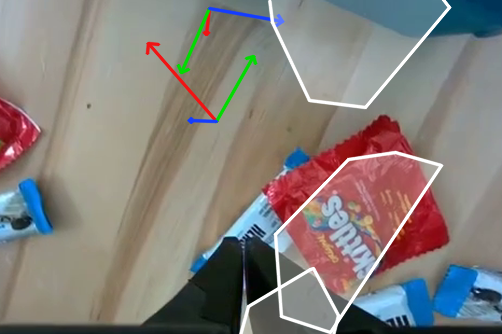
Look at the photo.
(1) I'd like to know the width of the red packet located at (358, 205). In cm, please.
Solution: 7.3 cm
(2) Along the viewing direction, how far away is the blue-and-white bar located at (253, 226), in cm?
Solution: 18.9 cm
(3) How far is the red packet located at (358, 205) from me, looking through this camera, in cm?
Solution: 17.5 cm
